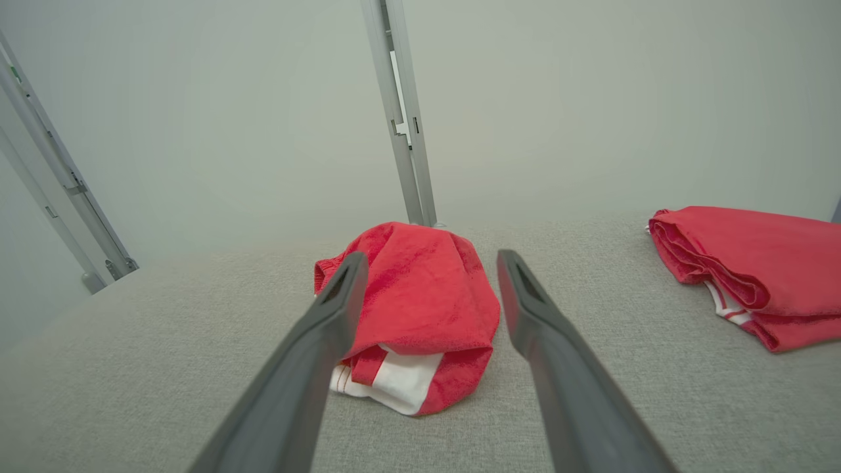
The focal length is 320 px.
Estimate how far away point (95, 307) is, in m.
0.474
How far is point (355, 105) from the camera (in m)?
0.751
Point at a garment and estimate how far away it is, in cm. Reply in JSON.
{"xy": [412, 365], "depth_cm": 22.7}
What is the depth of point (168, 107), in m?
0.820
